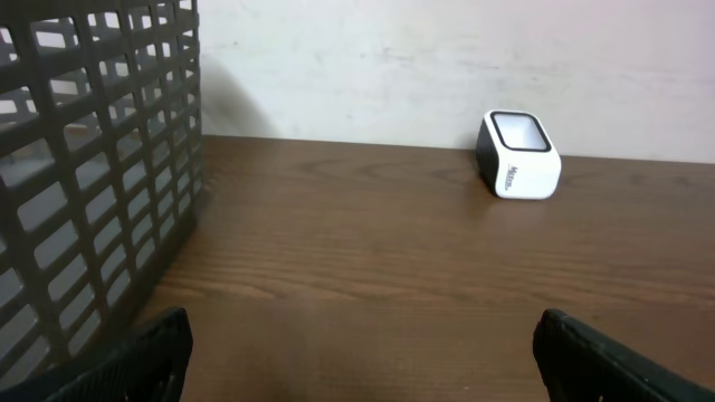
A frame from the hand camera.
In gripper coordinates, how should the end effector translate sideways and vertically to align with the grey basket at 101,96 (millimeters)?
left 141, then up 38
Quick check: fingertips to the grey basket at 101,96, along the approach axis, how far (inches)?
5.1
